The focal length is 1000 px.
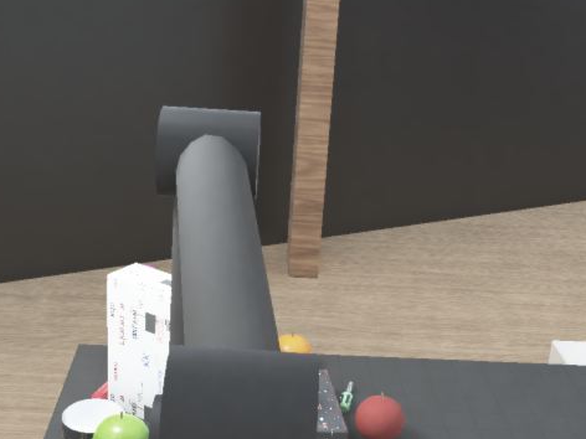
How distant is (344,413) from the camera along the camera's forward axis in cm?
144.7

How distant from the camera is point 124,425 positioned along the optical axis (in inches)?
49.27

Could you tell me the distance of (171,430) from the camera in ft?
2.06

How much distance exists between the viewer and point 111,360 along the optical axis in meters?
1.40

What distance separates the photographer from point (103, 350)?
1.59m

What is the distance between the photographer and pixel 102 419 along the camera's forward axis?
1.32m

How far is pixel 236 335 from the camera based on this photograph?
69.6 cm

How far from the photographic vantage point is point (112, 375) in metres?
1.41

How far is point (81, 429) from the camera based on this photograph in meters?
1.30
